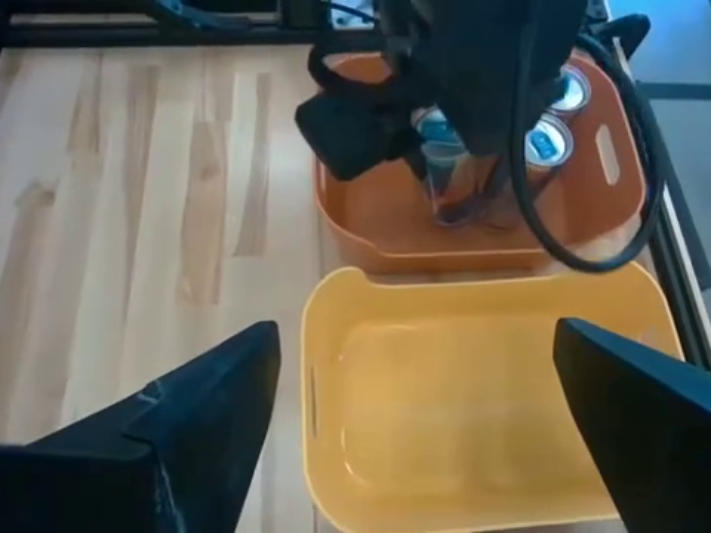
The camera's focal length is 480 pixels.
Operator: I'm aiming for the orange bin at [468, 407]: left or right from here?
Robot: right
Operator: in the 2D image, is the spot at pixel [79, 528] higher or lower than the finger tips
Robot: lower
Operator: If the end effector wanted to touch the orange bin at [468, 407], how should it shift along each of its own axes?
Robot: right 0.066 meters / down 0.219 meters / forward 0.268 meters
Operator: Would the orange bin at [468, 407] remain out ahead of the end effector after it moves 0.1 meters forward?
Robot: yep
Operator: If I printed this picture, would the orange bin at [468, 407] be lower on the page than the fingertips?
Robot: yep
